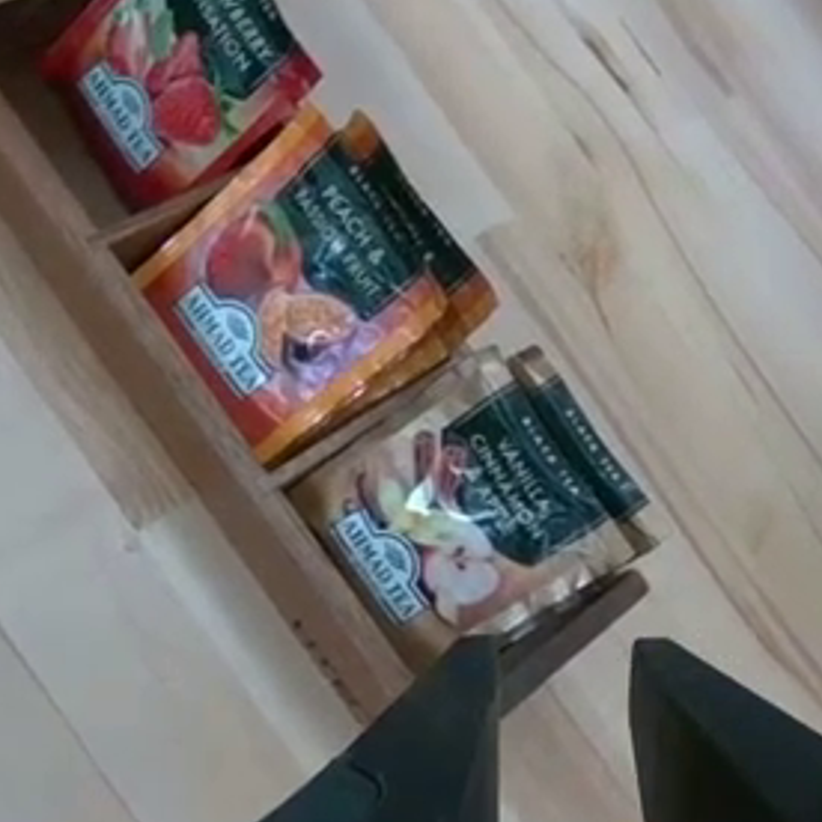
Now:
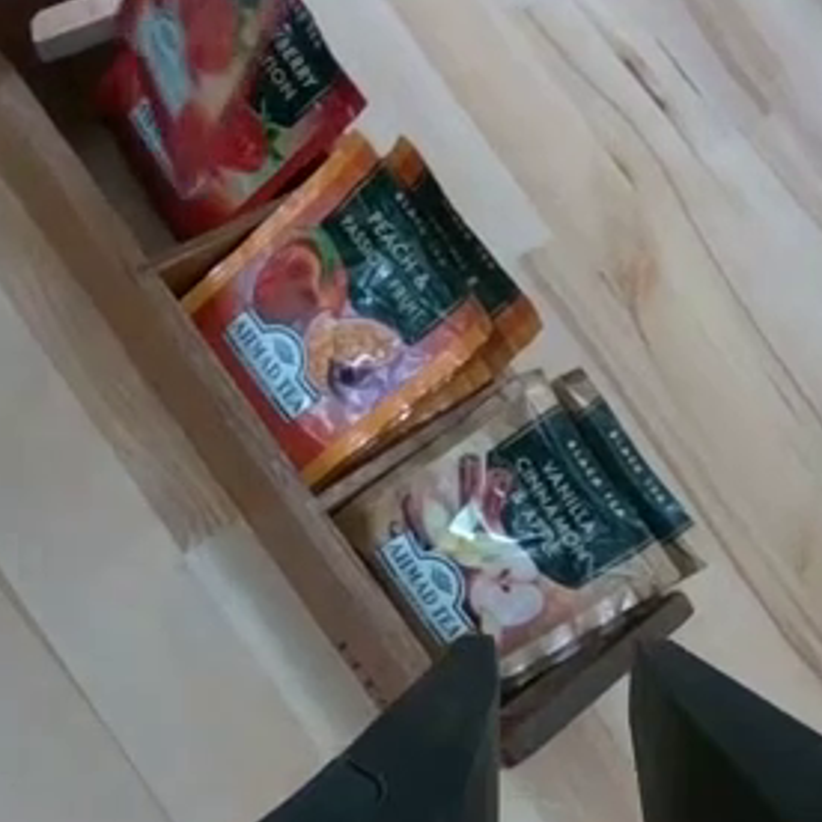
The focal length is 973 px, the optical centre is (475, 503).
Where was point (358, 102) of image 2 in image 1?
[313, 75]
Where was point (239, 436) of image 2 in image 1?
[191, 411]
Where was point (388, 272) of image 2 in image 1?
[342, 247]
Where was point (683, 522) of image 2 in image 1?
[638, 501]
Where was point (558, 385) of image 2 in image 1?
[514, 363]
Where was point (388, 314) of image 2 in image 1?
[343, 289]
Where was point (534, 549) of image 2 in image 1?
[489, 527]
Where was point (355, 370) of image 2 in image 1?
[310, 346]
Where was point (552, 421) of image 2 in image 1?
[507, 398]
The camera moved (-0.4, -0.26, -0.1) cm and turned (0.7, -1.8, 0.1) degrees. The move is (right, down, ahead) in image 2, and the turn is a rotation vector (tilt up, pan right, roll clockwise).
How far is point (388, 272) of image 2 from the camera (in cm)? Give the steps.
Match in image 1: (342, 247)
Lens distortion: small
Corrected for the turn = (342, 247) rotated by (-0.7, 1.8, -0.1) degrees = (373, 261)
Disparity in x = 373 - 388 = -15 px
Pixels from centre = 373 - 475 = -102 px
Depth = (focal length * move right - pixels from centre * move ahead) / disparity = (973 * (-0.4) - (-102) * (-0.1)) / (-15) = (-389.2 - 10.2) / (-15) = -399.4 / (-15) = 26.6 cm
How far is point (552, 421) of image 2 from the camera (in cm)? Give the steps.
Match in image 1: (507, 398)
Lens distortion: small
Corrected for the turn = (507, 398) rotated by (-0.7, 1.8, -0.1) degrees = (537, 410)
Disparity in x = 537 - 552 = -15 px
Pixels from centre = 537 - 475 = 62 px
Depth = (focal length * move right - pixels from centre * move ahead) / disparity = (973 * (-0.4) - 62 * (-0.1)) / (-15) = (-389.2 - (-6.2)) / (-15) = -383 / (-15) = 25.5 cm
